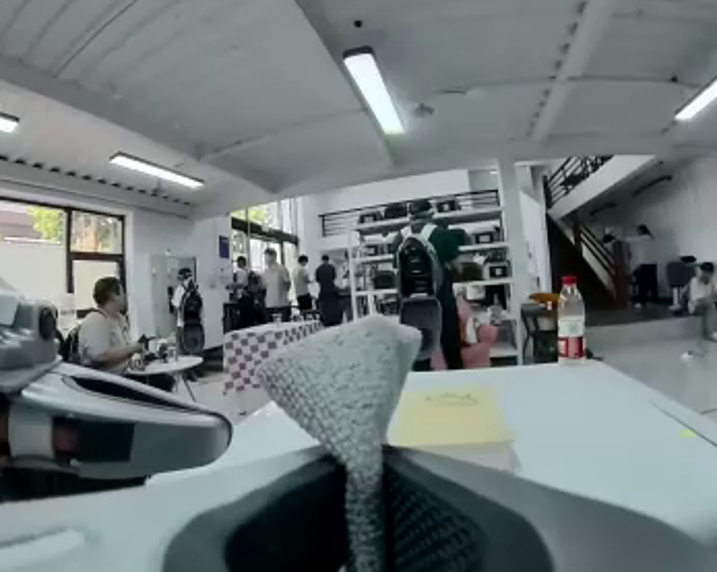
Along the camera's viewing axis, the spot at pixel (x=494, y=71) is 8.0ft out.
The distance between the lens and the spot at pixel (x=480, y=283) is 11.7ft.
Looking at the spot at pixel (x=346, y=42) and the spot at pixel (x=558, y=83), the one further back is the spot at pixel (x=558, y=83).
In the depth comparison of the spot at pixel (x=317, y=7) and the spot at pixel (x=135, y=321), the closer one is the spot at pixel (x=317, y=7).
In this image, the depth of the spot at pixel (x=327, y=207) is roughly 16.0ft.
